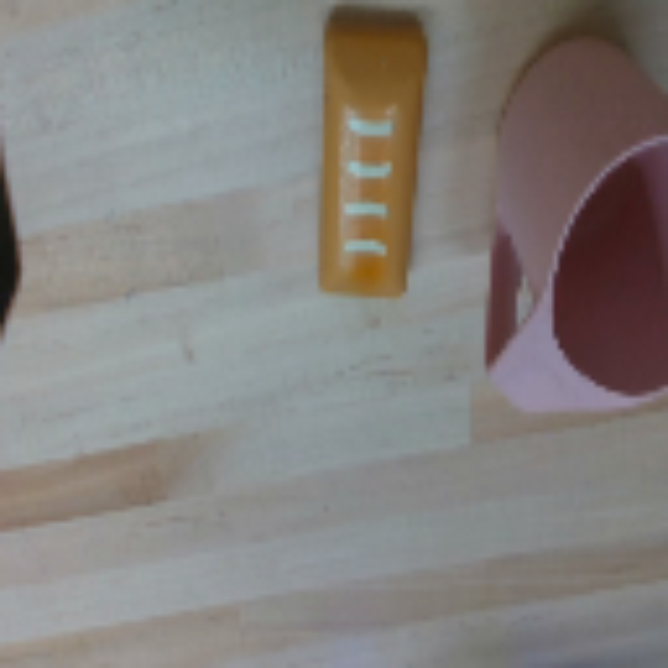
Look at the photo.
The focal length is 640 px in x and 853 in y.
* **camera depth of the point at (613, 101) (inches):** 9.7
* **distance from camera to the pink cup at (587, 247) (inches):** 11.6
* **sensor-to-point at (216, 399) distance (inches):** 14.0
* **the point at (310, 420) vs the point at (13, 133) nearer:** point at (13, 133)
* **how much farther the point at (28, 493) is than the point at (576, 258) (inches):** 3.2
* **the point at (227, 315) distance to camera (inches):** 13.2
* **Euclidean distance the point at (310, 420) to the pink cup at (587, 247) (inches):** 6.2
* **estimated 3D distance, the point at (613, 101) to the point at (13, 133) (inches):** 10.2
